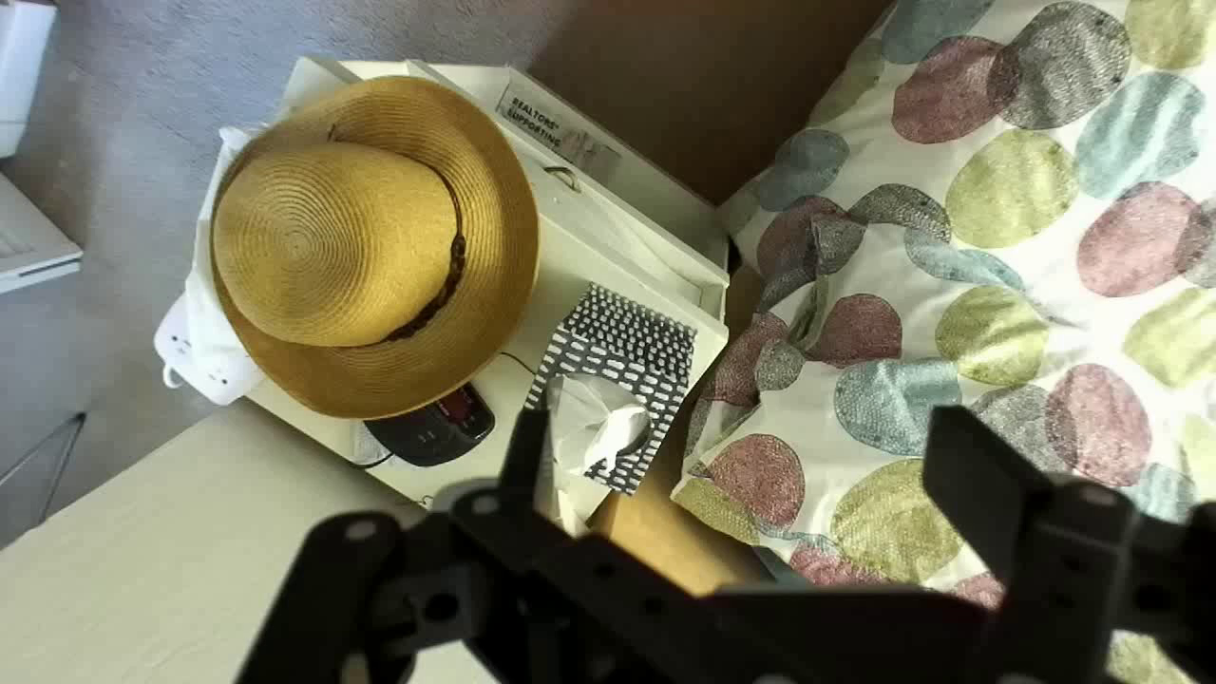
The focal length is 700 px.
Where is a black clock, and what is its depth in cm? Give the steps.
Pixel: (442, 428)
Edge pixels: (386, 449), (490, 410)
Apparent size = √((490 - 386)² + (449 - 410)²) = 111 px
Actual size ≈ 11.6 cm
Depth = focal length · actual size / apparent size = 700 · 11.6 / 111 = 73.2 cm
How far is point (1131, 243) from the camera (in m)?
0.837
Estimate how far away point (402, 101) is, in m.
0.599
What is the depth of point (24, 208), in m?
1.487
